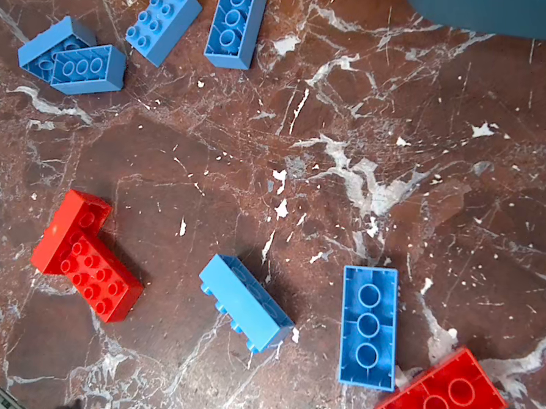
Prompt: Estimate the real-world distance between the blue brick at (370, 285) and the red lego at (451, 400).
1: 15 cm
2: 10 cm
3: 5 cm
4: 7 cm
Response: 4: 7 cm

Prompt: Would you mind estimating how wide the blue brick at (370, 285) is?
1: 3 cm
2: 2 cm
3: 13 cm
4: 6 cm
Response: 1: 3 cm

